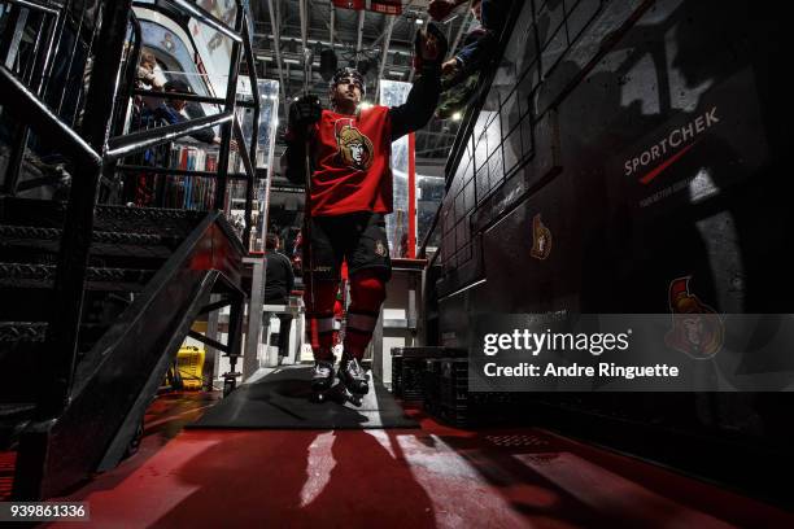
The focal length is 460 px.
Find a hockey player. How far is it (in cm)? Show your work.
Pixel: (352, 201)
Edges: (321, 390), (417, 33)
Size in the image = √((417 − 321)² + (390 − 33)²) = 370 px
Actual size ≈ 226.0 cm
Depth = focal length × actual size / size in the image = 460 × 226.0 / 370 = 281.0 cm
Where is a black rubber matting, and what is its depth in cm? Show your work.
Pixel: (299, 410)
Edges: (190, 425), (418, 425)
Size in the image = 418 − 190 = 228 px
Actual size ≈ 123.9 cm
Depth = focal length × actual size / size in the image = 460 × 123.9 / 228 = 250.0 cm
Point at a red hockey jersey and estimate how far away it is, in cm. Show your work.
Pixel: (352, 162)
Edges: (341, 214), (362, 110)
Size in the image = √((362 − 341)² + (214 − 110)²) = 106 px
Actual size ≈ 65.9 cm
Depth = focal length × actual size / size in the image = 460 × 65.9 / 106 = 286.0 cm
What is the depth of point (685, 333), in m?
1.63
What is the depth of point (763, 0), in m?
1.42
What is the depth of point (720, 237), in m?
1.51
